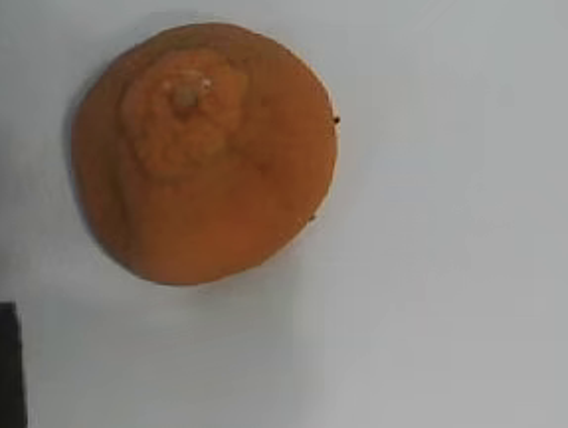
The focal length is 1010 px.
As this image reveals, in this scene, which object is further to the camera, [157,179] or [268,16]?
[268,16]

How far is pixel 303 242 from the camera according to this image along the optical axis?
0.341 meters

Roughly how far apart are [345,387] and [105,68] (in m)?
0.140

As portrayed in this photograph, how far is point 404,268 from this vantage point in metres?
0.335

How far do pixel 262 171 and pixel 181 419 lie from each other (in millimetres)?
82

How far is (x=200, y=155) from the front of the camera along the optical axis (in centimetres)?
29.3

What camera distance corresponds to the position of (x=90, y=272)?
345 mm

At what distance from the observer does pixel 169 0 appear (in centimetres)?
37.2

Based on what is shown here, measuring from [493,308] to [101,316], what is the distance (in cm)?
12.6

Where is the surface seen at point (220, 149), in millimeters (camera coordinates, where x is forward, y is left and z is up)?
(295, 18, 19)

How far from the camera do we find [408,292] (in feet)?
1.091

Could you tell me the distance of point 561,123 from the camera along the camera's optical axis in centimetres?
34.4

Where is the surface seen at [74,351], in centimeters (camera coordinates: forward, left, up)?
(33.8, 6.6, -4.3)

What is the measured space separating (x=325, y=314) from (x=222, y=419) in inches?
1.76

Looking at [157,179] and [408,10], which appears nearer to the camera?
[157,179]

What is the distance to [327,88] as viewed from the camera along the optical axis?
356 mm

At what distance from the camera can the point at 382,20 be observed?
1.186ft

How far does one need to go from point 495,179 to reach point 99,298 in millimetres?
136

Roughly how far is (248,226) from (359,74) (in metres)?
0.077

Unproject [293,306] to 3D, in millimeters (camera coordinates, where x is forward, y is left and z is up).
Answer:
(335, -3, -30)
